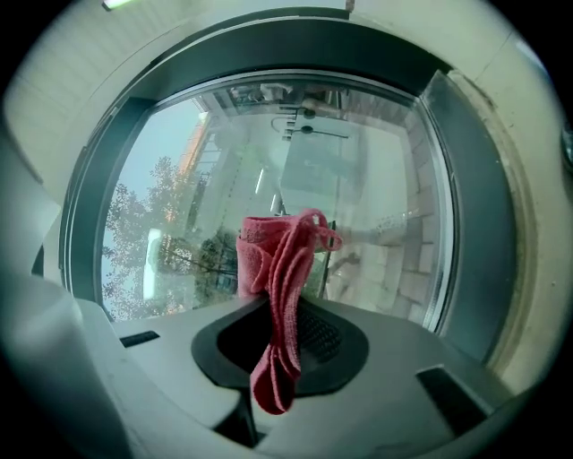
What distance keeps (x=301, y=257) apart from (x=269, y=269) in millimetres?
25

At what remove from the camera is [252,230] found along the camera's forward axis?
10.7 cm

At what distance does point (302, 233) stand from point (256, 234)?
0.036 metres

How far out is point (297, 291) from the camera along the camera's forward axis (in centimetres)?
9.2

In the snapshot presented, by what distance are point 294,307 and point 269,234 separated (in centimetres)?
5.7

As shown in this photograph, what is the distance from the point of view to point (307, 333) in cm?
7.9

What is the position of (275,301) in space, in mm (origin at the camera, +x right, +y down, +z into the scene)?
(-8, 52, 89)

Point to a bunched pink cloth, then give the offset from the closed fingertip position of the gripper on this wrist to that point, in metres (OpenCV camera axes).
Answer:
(277, 268), offset (0.001, -0.024, -0.011)

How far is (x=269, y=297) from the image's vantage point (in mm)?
93

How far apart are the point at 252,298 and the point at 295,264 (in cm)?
3.9

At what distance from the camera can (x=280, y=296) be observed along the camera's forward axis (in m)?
0.092

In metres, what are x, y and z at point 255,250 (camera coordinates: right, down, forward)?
(-0.024, 0.017, 0.104)

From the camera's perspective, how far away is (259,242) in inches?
4.16

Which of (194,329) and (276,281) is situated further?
(276,281)

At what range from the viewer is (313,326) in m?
0.074

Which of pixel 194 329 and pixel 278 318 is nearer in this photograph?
pixel 194 329

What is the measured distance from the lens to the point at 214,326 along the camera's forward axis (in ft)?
0.160
